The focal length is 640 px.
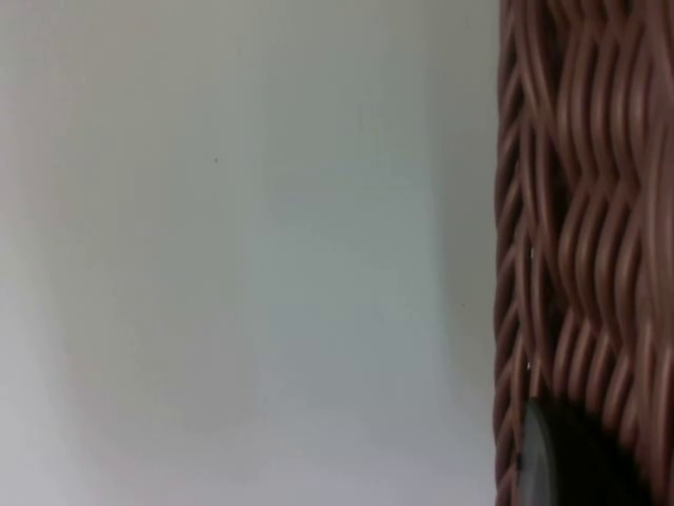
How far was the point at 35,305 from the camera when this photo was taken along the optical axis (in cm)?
23.4

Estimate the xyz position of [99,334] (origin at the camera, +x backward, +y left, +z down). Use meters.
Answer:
(-0.244, 0.091, 0.026)

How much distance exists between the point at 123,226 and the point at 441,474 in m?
0.19

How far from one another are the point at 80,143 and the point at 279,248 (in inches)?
3.28

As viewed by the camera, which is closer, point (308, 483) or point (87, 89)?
point (87, 89)

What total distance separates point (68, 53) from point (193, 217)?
0.232 ft

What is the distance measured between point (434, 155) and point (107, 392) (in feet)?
0.55

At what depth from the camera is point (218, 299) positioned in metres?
0.26

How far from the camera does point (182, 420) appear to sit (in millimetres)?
263

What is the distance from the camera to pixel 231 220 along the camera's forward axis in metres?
0.26

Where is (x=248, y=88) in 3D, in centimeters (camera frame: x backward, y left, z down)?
(-25.0, 3.6, -6.8)

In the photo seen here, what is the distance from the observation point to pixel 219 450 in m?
0.27

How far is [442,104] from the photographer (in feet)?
0.92

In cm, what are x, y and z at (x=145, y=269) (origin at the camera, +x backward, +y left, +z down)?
(-24.6, 7.4, 0.2)

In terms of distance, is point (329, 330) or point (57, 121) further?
point (329, 330)

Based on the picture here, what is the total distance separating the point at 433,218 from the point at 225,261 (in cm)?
9.6

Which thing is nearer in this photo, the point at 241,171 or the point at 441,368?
the point at 241,171

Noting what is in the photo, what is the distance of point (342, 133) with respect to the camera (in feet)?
0.88

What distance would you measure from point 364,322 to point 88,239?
0.12 meters

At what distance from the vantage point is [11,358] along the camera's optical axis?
0.23 metres

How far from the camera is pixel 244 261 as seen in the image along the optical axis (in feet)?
0.85
